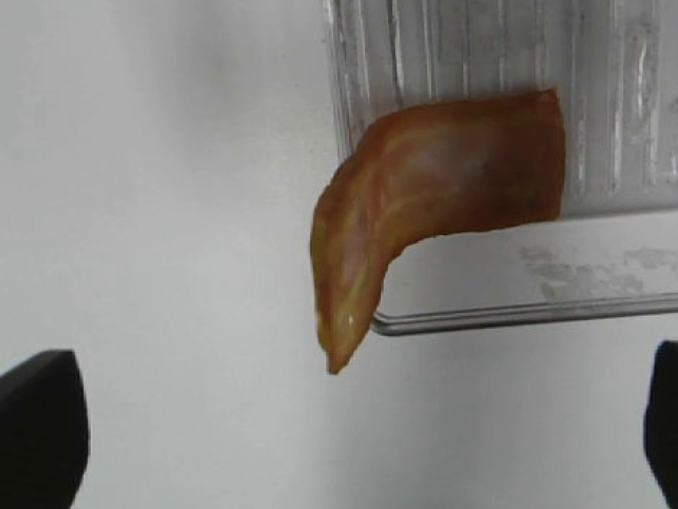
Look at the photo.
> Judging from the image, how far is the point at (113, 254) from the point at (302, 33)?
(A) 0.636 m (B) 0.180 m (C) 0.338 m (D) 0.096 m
D
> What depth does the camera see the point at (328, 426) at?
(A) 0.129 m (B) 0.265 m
B
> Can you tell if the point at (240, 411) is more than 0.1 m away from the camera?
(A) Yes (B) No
A
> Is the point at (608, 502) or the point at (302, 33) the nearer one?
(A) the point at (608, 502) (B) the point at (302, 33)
B
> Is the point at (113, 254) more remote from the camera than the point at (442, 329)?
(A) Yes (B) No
A
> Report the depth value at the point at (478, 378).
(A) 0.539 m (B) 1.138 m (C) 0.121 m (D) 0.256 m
D
